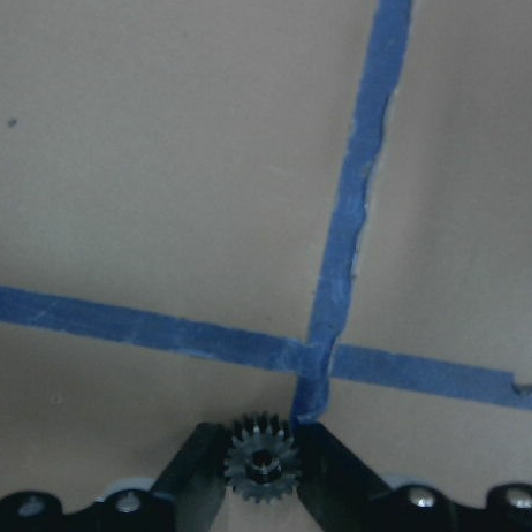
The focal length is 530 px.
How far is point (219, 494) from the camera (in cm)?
13.6
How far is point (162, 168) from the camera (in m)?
0.142
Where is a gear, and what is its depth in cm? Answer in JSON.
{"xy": [261, 463], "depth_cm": 12.9}
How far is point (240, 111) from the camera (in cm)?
14.1
